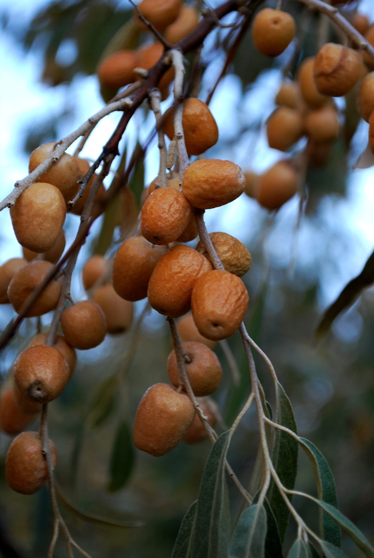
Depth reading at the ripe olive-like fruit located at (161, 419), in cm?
around 19.2 cm

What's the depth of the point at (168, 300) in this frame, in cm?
around 17.9 cm

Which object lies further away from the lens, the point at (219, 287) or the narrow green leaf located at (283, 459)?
the narrow green leaf located at (283, 459)

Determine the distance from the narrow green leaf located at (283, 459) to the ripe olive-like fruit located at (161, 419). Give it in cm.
around 3.3 cm

